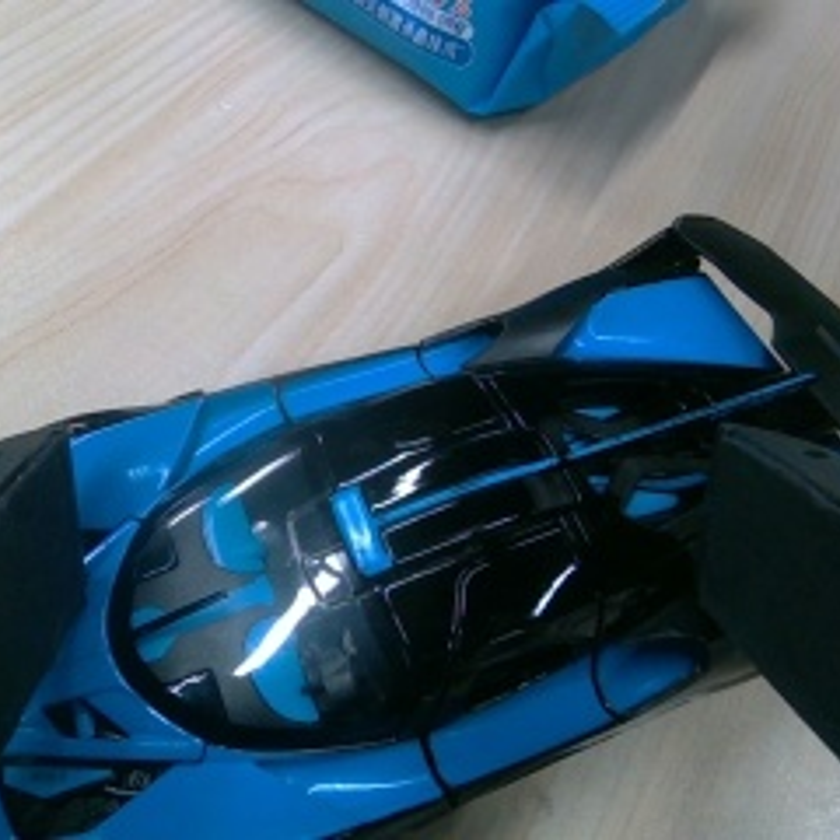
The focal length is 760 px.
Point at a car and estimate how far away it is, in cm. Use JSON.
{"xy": [390, 610], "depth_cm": 9.3}
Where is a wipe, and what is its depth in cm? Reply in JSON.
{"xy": [498, 50], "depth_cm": 17.4}
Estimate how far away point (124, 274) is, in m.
0.16
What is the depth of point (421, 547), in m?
0.09
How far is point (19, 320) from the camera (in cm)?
15.0
